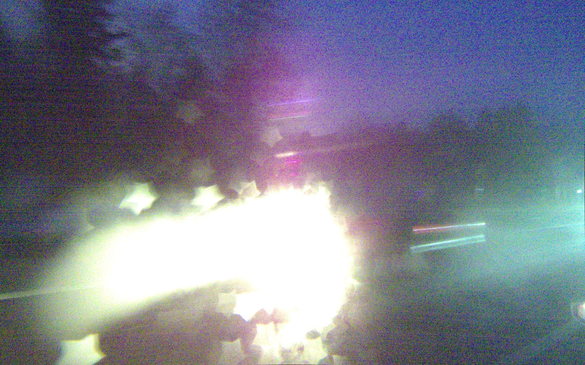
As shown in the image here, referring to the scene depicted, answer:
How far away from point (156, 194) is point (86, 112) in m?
6.42

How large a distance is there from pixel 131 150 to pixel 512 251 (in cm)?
1544

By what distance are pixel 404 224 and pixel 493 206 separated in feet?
59.8

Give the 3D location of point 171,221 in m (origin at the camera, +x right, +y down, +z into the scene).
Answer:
(-4.53, 1.29, 11.04)

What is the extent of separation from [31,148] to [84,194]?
2469 millimetres

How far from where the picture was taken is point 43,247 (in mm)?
11426

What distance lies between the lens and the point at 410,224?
12.8ft

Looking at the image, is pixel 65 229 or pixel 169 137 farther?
pixel 169 137

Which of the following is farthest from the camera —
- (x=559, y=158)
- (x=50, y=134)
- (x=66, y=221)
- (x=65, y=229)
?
(x=559, y=158)

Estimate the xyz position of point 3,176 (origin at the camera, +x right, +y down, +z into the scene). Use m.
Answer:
(-10.30, -0.28, 10.62)

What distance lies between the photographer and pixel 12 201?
10.7 meters

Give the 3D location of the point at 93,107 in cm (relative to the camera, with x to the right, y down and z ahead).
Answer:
(-1072, -398, 1603)

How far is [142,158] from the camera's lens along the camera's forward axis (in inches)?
589

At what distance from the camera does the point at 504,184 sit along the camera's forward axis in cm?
4154

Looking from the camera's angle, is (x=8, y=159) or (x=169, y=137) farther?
(x=169, y=137)

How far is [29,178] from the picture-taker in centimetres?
1236

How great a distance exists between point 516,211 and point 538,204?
156 inches

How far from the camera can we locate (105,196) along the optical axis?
12.8 meters

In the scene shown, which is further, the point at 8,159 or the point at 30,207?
the point at 8,159

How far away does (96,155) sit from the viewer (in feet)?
49.5

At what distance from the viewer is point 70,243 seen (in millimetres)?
11849

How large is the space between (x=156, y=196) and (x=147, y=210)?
1387 millimetres

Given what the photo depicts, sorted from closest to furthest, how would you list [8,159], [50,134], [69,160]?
[8,159] < [50,134] < [69,160]
